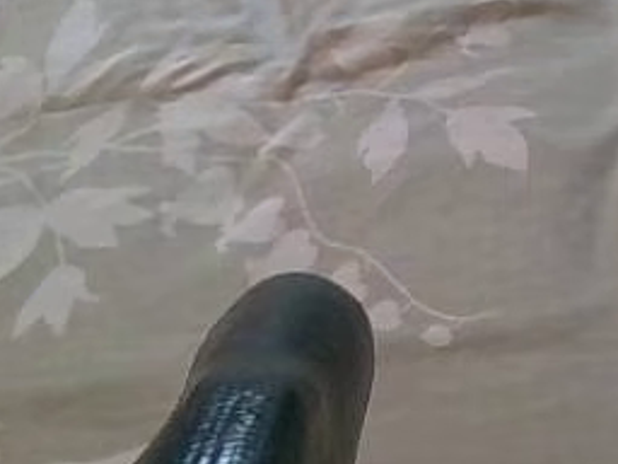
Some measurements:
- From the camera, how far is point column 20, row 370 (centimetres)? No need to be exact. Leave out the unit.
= 36
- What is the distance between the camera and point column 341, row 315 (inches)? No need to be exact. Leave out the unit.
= 4
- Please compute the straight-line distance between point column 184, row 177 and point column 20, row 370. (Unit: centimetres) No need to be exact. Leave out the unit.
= 9
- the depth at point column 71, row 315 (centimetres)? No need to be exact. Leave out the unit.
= 37
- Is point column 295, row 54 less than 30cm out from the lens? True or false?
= false
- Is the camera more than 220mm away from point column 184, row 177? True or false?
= true
